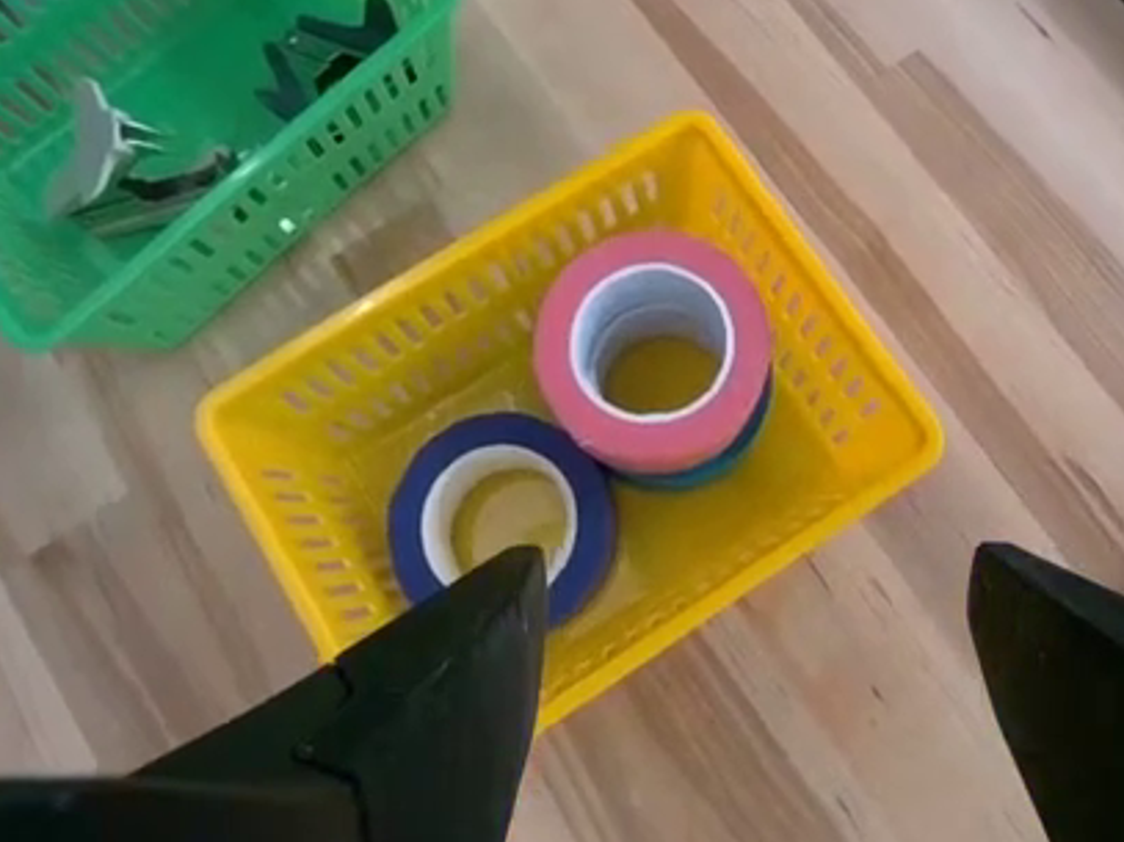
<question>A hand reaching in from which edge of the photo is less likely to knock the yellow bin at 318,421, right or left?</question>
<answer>right</answer>
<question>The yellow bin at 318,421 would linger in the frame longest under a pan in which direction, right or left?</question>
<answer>left</answer>
